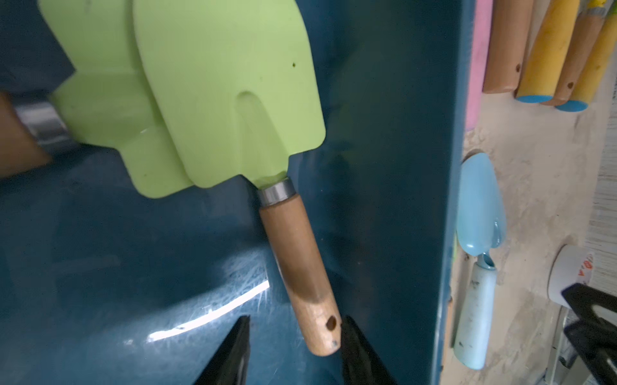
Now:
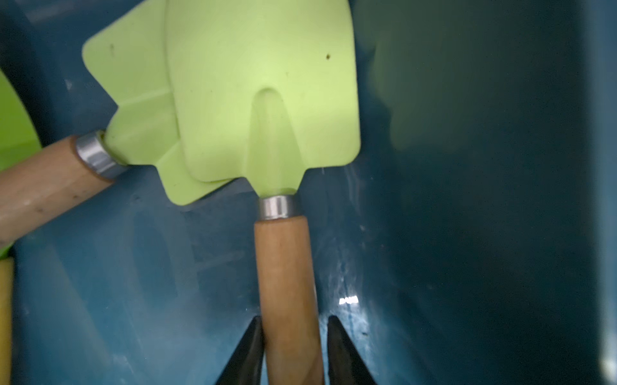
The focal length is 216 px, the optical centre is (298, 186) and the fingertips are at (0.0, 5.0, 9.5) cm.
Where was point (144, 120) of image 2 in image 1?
[110, 96]
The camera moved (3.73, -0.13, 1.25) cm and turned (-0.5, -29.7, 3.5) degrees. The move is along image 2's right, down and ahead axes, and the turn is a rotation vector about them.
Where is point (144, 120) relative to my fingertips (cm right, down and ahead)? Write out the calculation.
In image 1: (110, 96)
Lens distortion: small
Corrected for the turn = (110, 96) rotated by (0.5, 29.7, -3.5) degrees = (251, 121)
Disparity in x = 251 − 144 = 107 px
Pixels from centre = 251 − 298 = -47 px
Depth = (focal length × move right − pixels from centre × move ahead) ÷ disparity = (216 × 3.73 − (-47) × 1.25) ÷ 107 = (805.68 − (-58.75)) ÷ 107 = 864.43 ÷ 107 = 8.1 cm
Right of the camera ≈ -5.8 cm
Down from the camera ≈ -2.3 cm
Offset = (right, down, depth) − fingertips = (-5.8, -2.3, 8.1) − (0.0, 5.0, 9.5) = (-5.8, -7.3, -1.4) cm
If I closed now, would that point be between the fingertips? no
